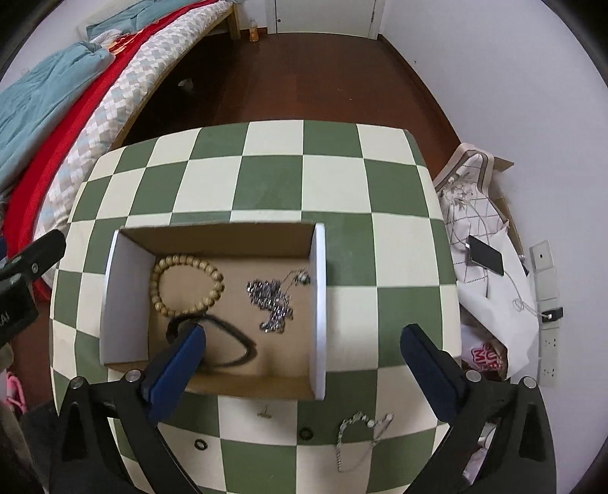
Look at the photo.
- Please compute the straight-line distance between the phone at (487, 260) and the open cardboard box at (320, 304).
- 58.3 cm.
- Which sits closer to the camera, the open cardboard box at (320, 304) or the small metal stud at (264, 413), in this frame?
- The open cardboard box.
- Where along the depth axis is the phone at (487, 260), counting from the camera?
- 47.8 cm.
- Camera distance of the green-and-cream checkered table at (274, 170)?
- 25.8 cm.
